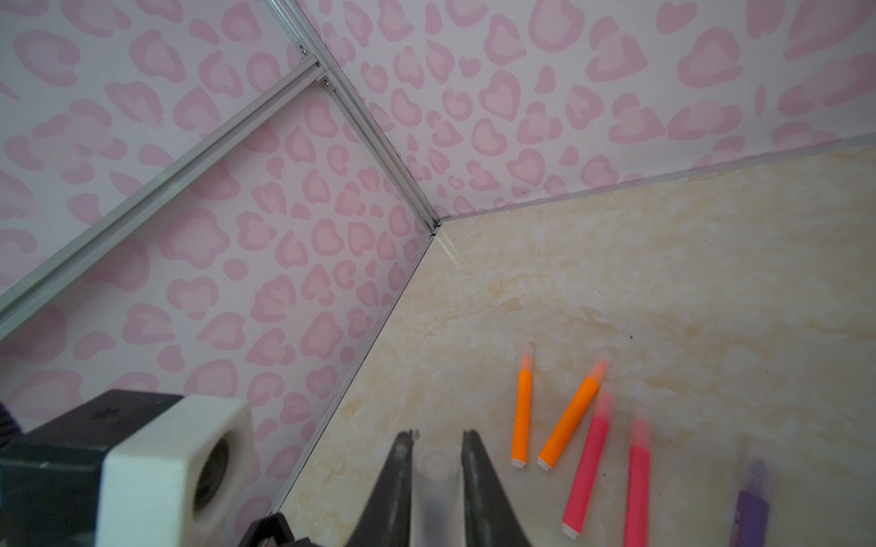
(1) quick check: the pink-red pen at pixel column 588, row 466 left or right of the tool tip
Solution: To center on the pink-red pen at pixel column 588, row 466, the arm must translate right.
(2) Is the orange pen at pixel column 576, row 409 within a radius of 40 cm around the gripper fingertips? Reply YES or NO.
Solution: YES
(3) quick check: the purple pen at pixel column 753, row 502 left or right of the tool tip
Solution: Relative to the gripper, the purple pen at pixel column 753, row 502 is on the right.
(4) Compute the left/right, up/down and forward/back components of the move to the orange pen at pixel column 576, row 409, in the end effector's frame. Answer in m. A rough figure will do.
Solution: In the end effector's own frame, reaching the orange pen at pixel column 576, row 409 takes a move of 0.15 m to the right, 0.17 m down and 0.16 m forward.
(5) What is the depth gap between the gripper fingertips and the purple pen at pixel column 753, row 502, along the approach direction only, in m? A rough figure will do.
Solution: Along where the gripper points, the separation between its tips and the purple pen at pixel column 753, row 502 is 0.06 m.
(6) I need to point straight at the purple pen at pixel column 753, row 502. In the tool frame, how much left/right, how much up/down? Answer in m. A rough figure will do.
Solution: Aligning the claw with the purple pen at pixel column 753, row 502 in the tool frame takes 0.23 m to the right and 0.14 m down.
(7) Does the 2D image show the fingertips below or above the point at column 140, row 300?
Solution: The fingertips appear below the point at column 140, row 300 in the 2D image.
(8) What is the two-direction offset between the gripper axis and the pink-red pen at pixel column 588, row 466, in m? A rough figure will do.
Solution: To line the gripper up with the pink-red pen at pixel column 588, row 466 in its own frame, it should move 0.14 m to the right and 0.19 m down.
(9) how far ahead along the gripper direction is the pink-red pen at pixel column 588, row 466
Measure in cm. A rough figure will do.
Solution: The pink-red pen at pixel column 588, row 466 lies ahead of the gripper tips, along the gripper axis, by 11 cm.
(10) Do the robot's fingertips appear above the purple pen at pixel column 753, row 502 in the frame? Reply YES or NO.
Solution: YES.
